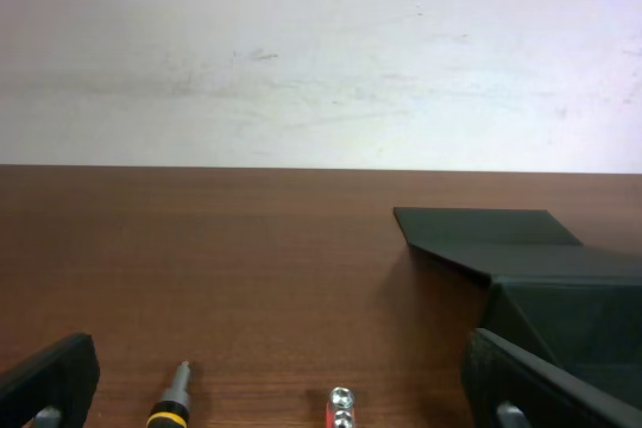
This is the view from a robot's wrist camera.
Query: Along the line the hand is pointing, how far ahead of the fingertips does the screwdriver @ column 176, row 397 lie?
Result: 3.9 in
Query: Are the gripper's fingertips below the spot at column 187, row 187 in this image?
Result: yes
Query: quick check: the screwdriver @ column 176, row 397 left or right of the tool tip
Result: left
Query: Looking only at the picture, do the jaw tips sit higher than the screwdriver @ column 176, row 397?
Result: yes
